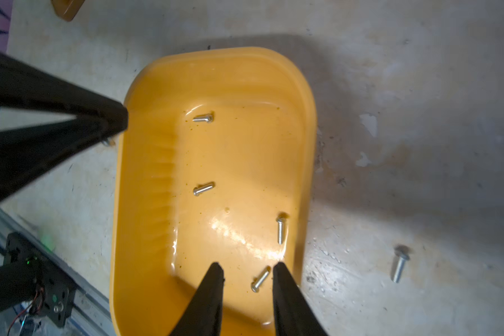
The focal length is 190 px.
finger-to-screw @ (264,273) gap - 4.1 inches
